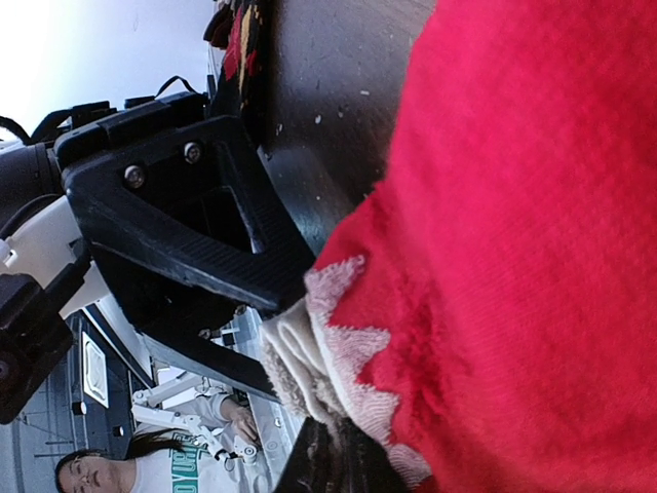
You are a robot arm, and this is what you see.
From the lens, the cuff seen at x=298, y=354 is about 3.4 inches away.
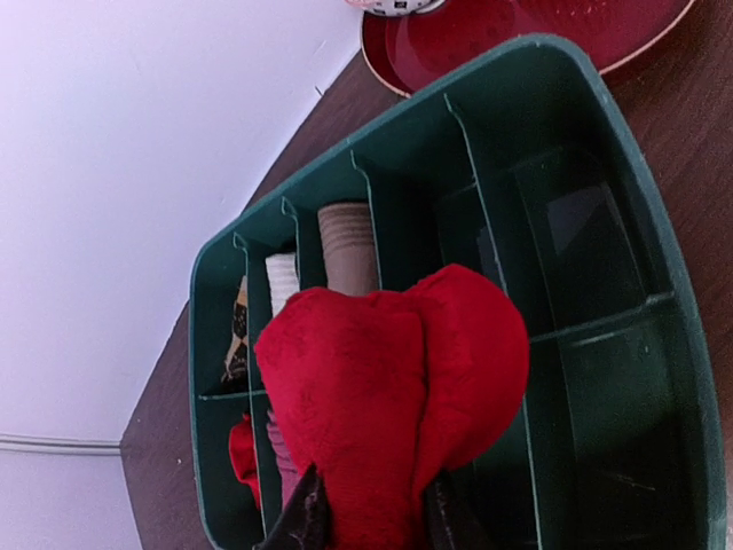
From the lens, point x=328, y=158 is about 8.1 inches away.
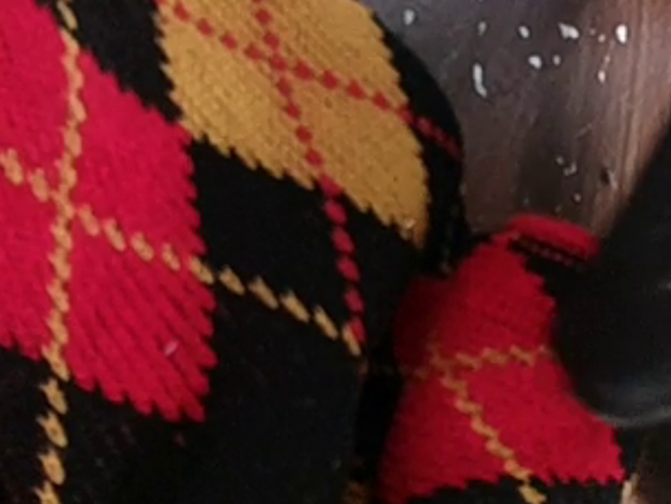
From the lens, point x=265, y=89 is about 3.7 inches away.
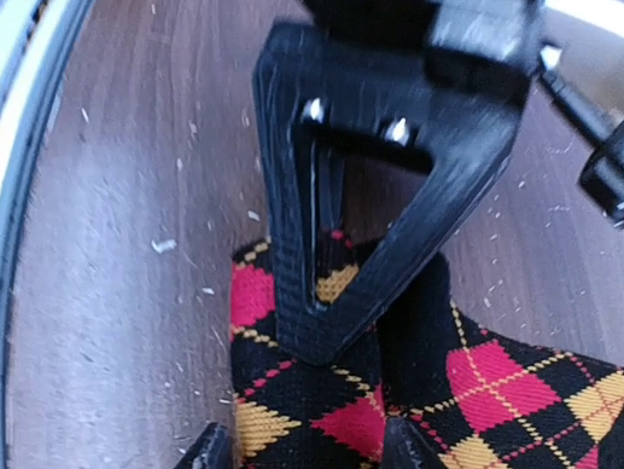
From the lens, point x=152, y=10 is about 6.6 inches away.
